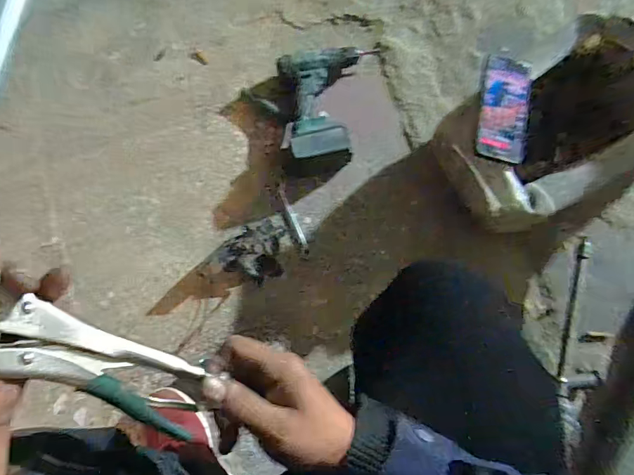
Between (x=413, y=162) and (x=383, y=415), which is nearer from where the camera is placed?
(x=383, y=415)

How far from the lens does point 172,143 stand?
2.852 ft

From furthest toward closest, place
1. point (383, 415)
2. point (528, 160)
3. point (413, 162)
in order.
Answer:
1. point (528, 160)
2. point (413, 162)
3. point (383, 415)

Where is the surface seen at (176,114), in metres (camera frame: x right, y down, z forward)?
(-0.288, -0.245, 0.889)

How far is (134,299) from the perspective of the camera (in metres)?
0.785

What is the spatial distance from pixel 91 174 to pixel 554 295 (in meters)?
0.887

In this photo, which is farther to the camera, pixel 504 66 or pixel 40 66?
pixel 40 66

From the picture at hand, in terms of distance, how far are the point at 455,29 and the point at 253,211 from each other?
1.754ft

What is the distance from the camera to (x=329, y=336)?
2.609ft

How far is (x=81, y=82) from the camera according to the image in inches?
35.16

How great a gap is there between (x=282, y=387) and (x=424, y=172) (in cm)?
60.0

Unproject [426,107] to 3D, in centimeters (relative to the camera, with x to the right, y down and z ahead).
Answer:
(20.3, -24.5, 90.9)

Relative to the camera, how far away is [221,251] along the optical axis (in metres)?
0.778

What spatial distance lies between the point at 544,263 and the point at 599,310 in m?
0.137

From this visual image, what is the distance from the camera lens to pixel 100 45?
917 millimetres

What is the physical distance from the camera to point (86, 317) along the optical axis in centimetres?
75.3

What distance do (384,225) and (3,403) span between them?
2.239ft

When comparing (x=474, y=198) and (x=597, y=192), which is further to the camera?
(x=597, y=192)

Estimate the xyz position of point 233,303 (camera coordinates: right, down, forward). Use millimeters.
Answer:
(-155, 123, 782)

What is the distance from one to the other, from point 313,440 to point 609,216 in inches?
29.77

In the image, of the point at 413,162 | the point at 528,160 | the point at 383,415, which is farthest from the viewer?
the point at 528,160

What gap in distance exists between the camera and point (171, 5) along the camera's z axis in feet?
3.117

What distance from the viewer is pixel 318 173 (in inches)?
33.69
